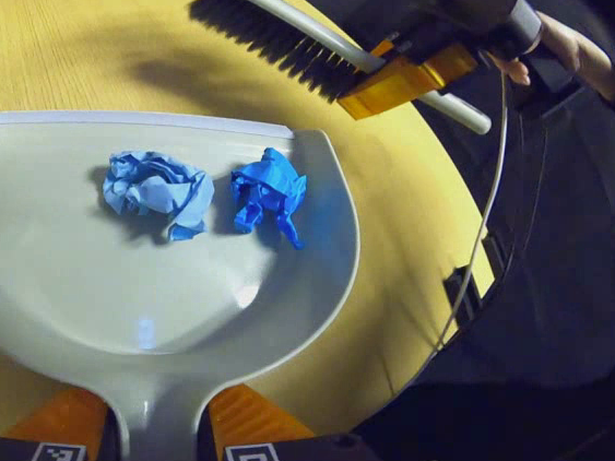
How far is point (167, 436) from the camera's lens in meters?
0.089

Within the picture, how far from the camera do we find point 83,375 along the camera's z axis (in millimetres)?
97

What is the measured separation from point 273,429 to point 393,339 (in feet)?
0.666

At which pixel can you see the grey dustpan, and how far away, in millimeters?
[69,252], 127 millimeters

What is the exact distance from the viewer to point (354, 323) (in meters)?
0.252

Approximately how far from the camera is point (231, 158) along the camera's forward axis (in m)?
0.183

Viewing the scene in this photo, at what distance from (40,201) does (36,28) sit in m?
0.214

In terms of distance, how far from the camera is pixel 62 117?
134 millimetres

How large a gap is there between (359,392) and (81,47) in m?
0.372

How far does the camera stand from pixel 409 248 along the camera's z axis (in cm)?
32.5

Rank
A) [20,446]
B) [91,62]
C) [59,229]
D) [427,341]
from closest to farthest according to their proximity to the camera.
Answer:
[20,446] → [59,229] → [91,62] → [427,341]

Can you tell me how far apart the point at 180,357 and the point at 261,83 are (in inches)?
10.54

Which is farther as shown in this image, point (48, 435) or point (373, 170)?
point (373, 170)

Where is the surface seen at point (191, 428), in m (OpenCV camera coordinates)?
(-0.030, 0.072, 0.091)

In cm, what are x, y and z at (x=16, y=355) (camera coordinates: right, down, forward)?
(-9.8, 5.3, 8.4)

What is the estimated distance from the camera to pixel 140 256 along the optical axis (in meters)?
0.145

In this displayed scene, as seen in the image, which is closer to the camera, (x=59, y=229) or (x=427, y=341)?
(x=59, y=229)

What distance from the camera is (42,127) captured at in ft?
0.420
